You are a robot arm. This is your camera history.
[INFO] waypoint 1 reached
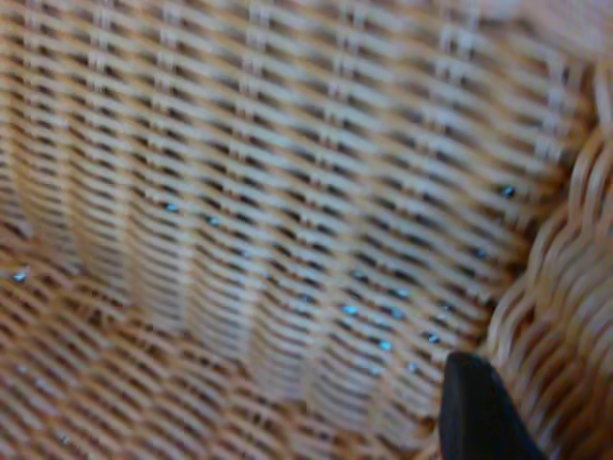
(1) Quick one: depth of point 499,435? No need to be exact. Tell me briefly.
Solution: The distance between the lens and point 499,435 is 9 cm.
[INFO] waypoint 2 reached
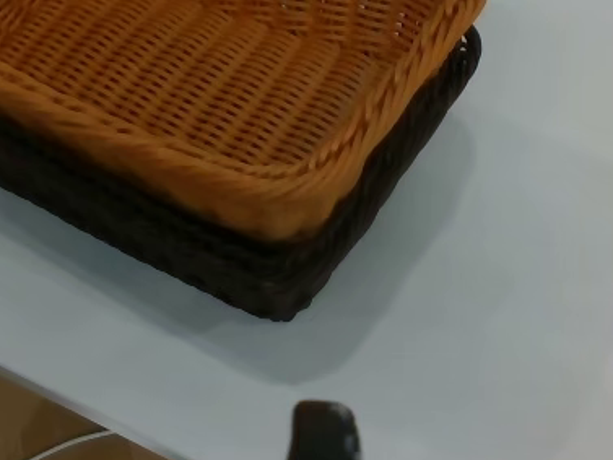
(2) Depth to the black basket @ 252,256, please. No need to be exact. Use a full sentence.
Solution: The camera is separated from the black basket @ 252,256 by 42 cm.
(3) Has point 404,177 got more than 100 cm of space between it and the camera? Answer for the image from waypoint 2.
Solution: No
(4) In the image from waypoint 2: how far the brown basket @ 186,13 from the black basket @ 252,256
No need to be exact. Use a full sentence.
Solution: The direct distance between the brown basket @ 186,13 and the black basket @ 252,256 works out to 21 cm.
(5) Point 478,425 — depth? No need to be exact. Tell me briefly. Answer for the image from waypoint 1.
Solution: The depth at point 478,425 is 10 cm.
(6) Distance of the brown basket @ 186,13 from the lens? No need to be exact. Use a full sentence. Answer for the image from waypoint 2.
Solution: From the lens, the brown basket @ 186,13 is about 57 cm away.
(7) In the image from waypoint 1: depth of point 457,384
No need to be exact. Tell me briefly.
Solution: Looking through the camera, point 457,384 is about 11 cm away.
